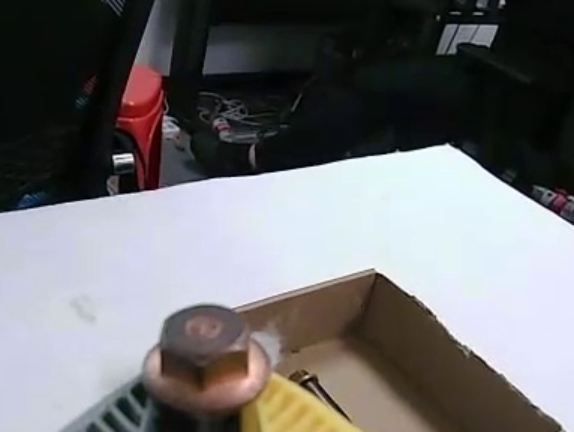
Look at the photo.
Camera distance of the surface at (72, 365)?
0.38m
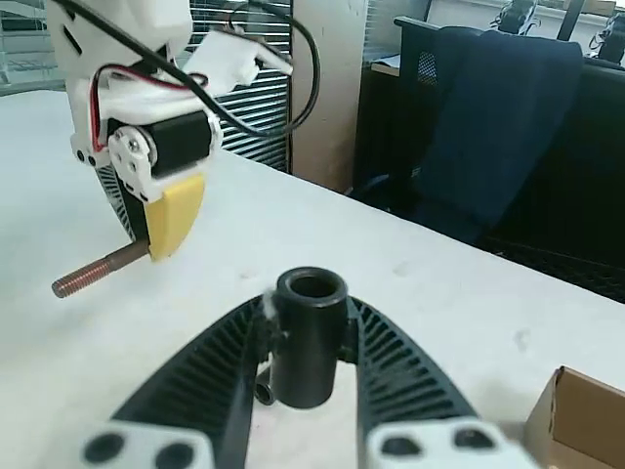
Camera distance of the surface at (273, 229)?
0.44m
